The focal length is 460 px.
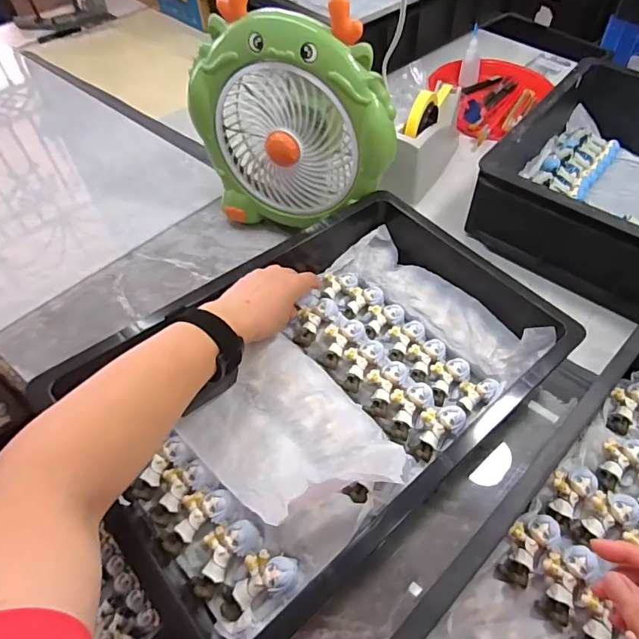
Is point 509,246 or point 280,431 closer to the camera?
point 280,431

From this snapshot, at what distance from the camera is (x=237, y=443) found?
0.425 m

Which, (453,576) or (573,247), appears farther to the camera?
(573,247)

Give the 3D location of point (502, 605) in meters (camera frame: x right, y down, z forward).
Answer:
(0.150, 0.234, 0.346)

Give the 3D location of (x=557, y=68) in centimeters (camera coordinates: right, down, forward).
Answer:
(51.0, -53.3, 95.2)

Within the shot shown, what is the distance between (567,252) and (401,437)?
0.341 meters

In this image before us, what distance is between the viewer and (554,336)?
45.8cm

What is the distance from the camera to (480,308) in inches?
20.76

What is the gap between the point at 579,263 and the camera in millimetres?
563

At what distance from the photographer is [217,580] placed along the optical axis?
0.366 meters

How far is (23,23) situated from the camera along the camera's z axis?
46.00 inches

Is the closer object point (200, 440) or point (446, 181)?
point (200, 440)

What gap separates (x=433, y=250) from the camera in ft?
1.907

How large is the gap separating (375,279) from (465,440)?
0.261 m

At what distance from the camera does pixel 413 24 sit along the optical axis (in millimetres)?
909

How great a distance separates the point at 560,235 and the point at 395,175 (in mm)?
247

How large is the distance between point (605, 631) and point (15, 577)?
391 mm

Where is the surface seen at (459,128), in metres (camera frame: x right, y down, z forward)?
(0.255, -0.342, 0.818)

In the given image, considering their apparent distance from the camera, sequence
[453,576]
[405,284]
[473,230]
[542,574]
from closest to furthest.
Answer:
1. [453,576]
2. [542,574]
3. [405,284]
4. [473,230]

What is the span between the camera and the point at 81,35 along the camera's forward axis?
1.082 meters

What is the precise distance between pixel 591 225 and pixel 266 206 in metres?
0.414

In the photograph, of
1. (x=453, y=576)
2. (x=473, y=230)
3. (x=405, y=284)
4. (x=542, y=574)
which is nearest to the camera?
(x=453, y=576)

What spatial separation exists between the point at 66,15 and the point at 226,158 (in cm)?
75.3
